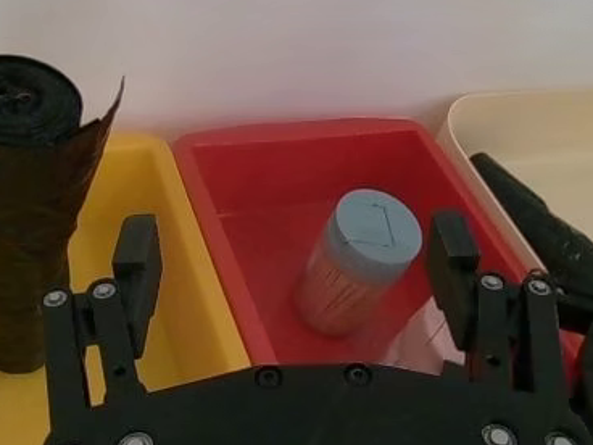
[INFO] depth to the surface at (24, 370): 12.3 inches
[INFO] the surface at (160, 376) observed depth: 13.4 inches
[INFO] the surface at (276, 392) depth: 4.3 inches
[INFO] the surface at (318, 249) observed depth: 13.9 inches
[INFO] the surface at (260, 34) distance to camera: 13.8 inches
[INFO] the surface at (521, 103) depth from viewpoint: 19.2 inches
